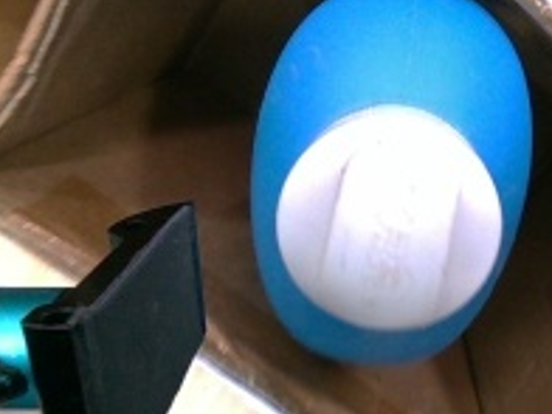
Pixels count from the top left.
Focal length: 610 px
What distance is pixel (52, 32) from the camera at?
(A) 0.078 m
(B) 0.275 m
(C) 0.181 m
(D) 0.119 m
(D) 0.119 m
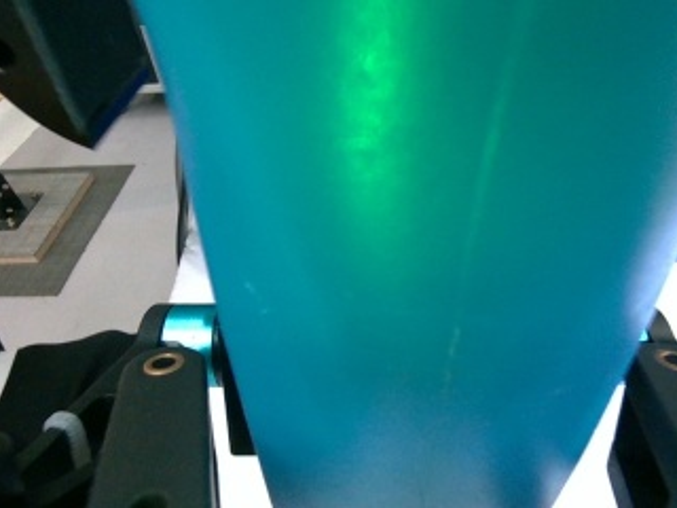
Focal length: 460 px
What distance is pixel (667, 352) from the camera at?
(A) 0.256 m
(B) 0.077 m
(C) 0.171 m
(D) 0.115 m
(B) 0.077 m
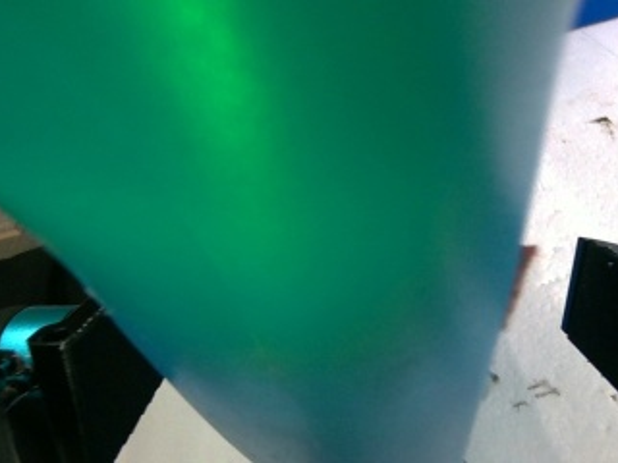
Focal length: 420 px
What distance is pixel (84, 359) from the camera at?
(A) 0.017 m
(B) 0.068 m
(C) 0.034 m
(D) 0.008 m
(B) 0.068 m
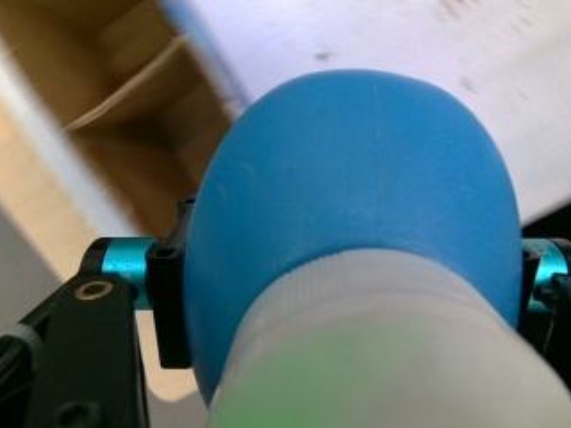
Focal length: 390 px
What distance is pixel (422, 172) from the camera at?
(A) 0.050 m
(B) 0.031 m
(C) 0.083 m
(C) 0.083 m
